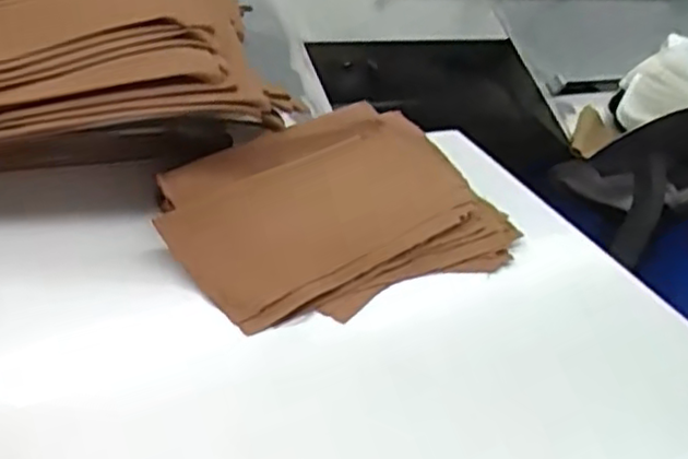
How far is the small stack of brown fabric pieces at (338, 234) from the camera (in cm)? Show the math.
Edges: (182, 269), (462, 176)
Actual size ≈ 22.3 cm
Size in the image = sqrt((462 - 182)^2 + (269 - 176)^2) = 295 px
Focal length ≈ 730 px
Distance = focal length * actual size / size in the image = 730 * 22.3 / 295 = 55.2 cm
